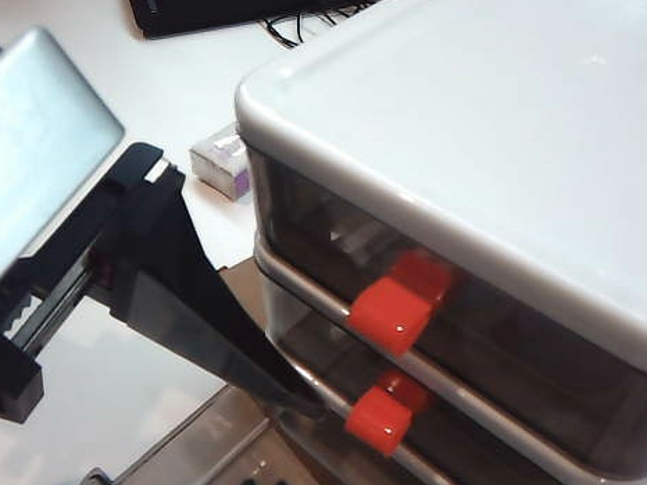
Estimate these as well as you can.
[request] What depth does the camera see point (x=143, y=36) at, in cm?
[reply] 69.6
[request] What distance separates point (x=472, y=199) from the camera, in cm?
[reply] 13.6
[request] Report the depth value at point (x=597, y=327). (Unit: cm)
[reply] 11.8
[request] In this picture, how far from the camera is point (x=424, y=195), in cm?
[reply] 13.7
[request] What depth would a depth sensor at the camera report for point (x=453, y=291), in cm?
[reply] 14.6
[request] What is the distance between the camera and point (x=83, y=286), in cm?
[reply] 17.4
[request] Please tell me the depth of point (x=49, y=453) as seen from the camera. (Unit: cm)
[reply] 35.1
